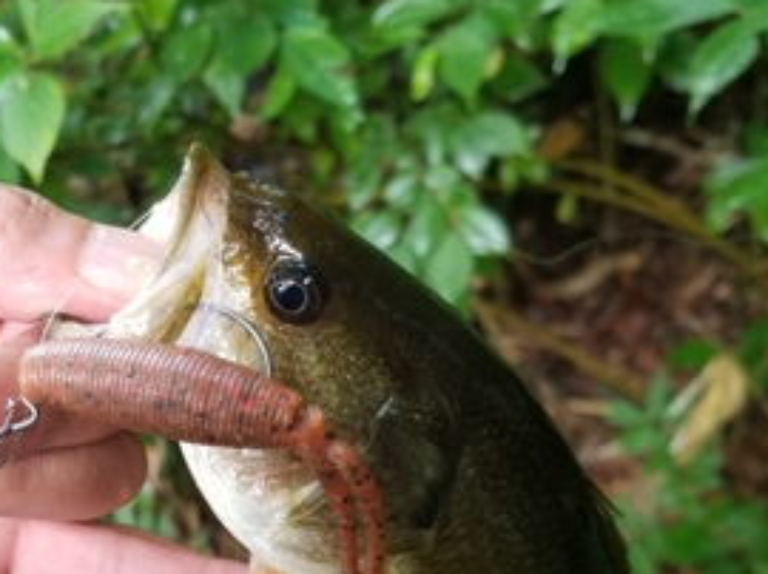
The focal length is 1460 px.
Depth estimate for the soft plastic worm lure near (217, 421), please. Give it in inches. Round it. Write numbers in words.
eleven inches
Determine the distance from pixel (567, 507) to the soft plastic worm lure near (217, 421). Give it in inches. Round it. Write numbers in words.
five inches
Is the separation between pixel (567, 507) and the camera under 6 inches? (Y/N)
N
How far back from the lens is pixel (436, 461) (inches)? Round it. Write numbers in words.
thirteen inches
What is the distance between the camera and pixel (348, 345) (inches)? Round it. Write numbers in words.
thirteen inches
